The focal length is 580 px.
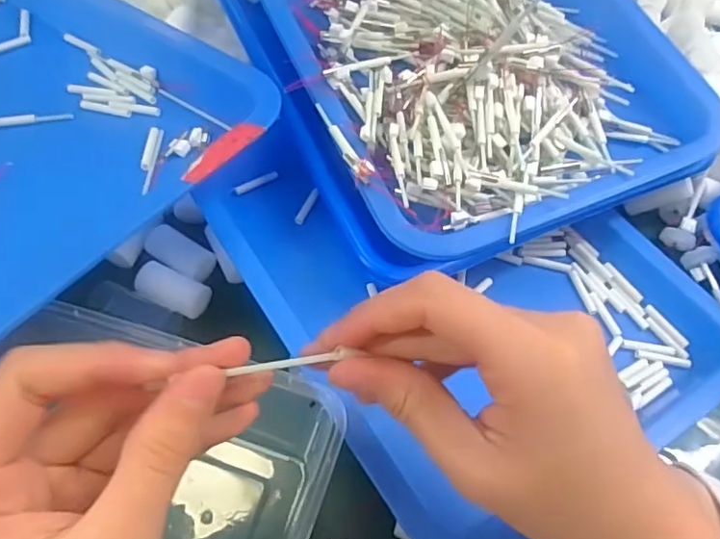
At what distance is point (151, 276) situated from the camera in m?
0.342

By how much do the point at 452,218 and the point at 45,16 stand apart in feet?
1.036

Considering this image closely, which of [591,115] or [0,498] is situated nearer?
[0,498]

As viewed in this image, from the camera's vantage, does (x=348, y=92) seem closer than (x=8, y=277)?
No

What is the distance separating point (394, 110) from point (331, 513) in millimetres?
222

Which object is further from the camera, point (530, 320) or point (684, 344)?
point (684, 344)

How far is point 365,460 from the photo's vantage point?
24.6 centimetres

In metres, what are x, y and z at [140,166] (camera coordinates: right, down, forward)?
(-0.121, -0.057, 0.326)

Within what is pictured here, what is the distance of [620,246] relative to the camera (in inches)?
13.84

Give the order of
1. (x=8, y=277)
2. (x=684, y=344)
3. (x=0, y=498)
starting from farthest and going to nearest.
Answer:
(x=684, y=344)
(x=8, y=277)
(x=0, y=498)

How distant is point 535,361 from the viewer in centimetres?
16.0

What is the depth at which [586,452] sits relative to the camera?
16.6 centimetres

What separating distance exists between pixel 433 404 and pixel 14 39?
0.379m

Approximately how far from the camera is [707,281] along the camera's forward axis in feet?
1.155

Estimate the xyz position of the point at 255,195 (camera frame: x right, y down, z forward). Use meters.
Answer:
(-0.066, -0.048, 0.376)

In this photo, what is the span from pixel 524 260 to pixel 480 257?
0.059 metres

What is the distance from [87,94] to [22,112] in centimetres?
3.7

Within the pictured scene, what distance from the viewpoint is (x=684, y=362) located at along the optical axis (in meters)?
0.319

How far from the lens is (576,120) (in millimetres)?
343

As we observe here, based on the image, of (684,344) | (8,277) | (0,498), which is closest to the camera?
(0,498)

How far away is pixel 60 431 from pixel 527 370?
0.456ft

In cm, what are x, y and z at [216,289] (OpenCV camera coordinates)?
(-8.7, 1.2, 35.7)

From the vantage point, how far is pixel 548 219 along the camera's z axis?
317 mm
